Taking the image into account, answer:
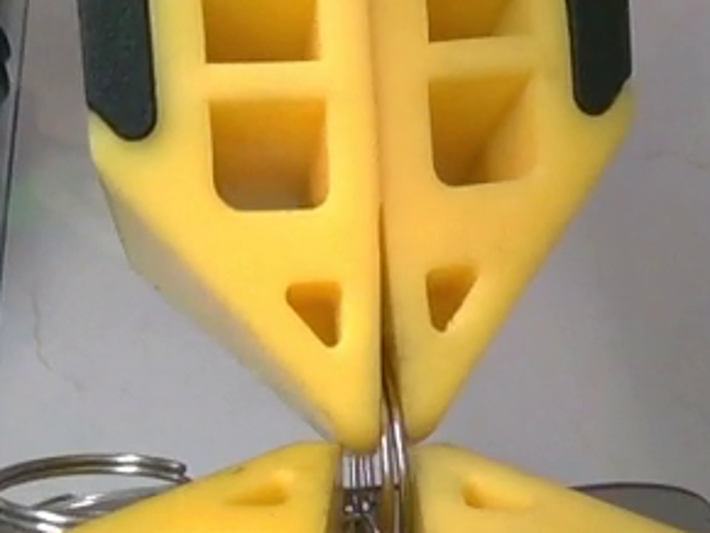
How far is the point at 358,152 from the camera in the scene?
0.084m

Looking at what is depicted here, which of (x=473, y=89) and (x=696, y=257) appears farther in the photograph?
(x=696, y=257)

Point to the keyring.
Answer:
(370, 499)

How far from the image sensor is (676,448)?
0.525m

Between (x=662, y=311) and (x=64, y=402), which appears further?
(x=662, y=311)

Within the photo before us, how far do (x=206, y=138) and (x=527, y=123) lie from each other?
3.0cm

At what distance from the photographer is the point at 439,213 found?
0.286 feet

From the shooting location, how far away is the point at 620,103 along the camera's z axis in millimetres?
89

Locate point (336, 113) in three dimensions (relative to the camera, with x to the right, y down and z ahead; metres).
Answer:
(-0.002, -0.013, 0.084)

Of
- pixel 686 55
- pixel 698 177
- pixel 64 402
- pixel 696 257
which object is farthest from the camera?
pixel 686 55

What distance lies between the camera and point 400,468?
0.090 metres

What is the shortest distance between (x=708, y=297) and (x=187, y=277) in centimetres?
54.7

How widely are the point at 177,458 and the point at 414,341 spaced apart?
409 mm

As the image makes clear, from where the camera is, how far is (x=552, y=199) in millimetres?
89

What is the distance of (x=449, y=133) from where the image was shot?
9.4 centimetres

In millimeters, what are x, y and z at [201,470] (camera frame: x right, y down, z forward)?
(-73, 96, 476)

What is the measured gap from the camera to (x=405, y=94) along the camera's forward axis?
0.282 feet

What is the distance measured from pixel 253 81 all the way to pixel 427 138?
1.6 centimetres
